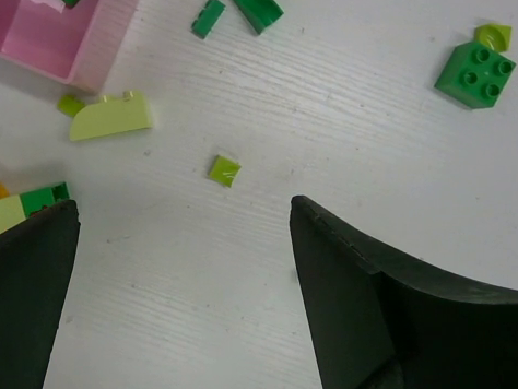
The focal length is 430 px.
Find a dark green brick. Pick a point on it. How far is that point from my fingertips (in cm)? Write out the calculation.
Where the fingertips would meet: pixel (183, 206), depth: about 14.9 cm
Dark green brick: pixel (474, 77), depth: about 26.6 cm
Forward = object depth - fingertip depth = 26.6 - 14.9 = 11.7 cm
Right of the fingertips: about 17.7 cm
Down from the fingertips: about -6.5 cm
Straight-line distance = sqrt(forward^2 + right^2 + down^2) = sqrt(11.7^2 + 17.7^2 + (-6.5)^2) = 22.2 cm
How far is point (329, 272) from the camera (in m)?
0.104
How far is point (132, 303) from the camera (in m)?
0.289
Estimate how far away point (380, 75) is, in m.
0.286
